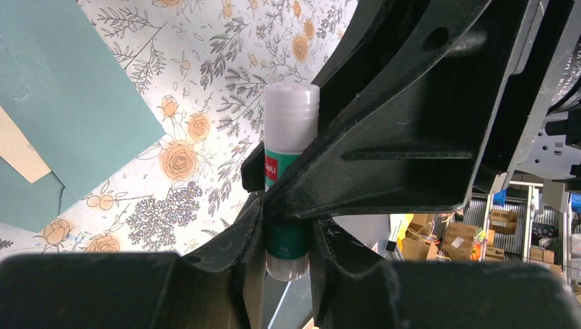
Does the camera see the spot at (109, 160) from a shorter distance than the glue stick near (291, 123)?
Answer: no
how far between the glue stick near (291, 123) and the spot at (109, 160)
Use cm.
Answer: around 21.5cm
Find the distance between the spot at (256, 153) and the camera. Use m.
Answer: around 0.119m
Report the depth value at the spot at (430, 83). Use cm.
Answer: around 10.2cm
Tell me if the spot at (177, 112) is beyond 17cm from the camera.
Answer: yes
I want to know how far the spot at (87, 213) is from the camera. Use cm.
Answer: around 23.9cm
